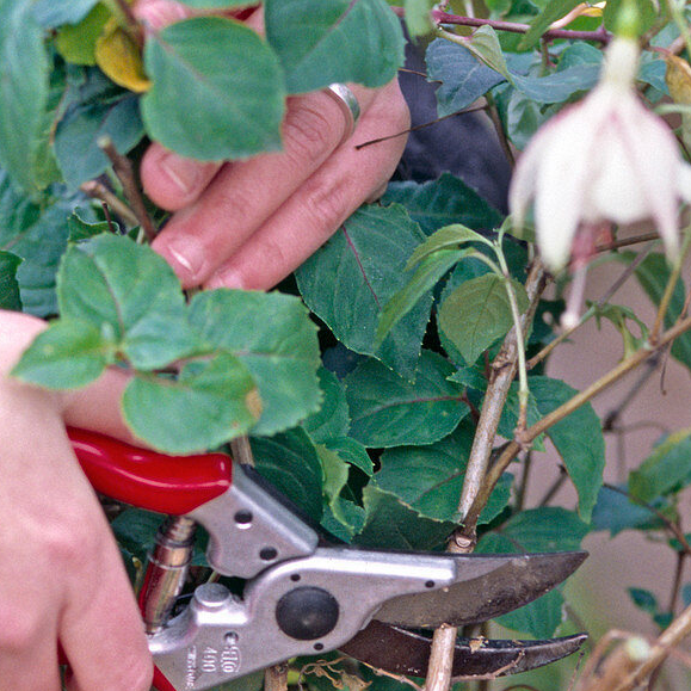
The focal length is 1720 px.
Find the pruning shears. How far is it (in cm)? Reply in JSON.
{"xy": [302, 582], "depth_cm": 52.5}
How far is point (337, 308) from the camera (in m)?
0.549
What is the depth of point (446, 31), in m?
0.573
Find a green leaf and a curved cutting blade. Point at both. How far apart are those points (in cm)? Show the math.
Green leaf: pixel (17, 93), depth ~ 41.2 cm
Curved cutting blade: pixel (464, 661), depth ~ 54.9 cm
Gap across the image ~ 21.3 cm
Depth gap = 54.9 - 41.2 = 13.7 cm
Straight-line distance = sqrt(gap across the image**2 + depth gap**2) = sqrt(21.3**2 + 13.7**2) = 25.3 cm
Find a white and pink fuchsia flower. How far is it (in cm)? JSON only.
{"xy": [602, 167], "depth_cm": 38.0}
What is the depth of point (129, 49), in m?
0.450
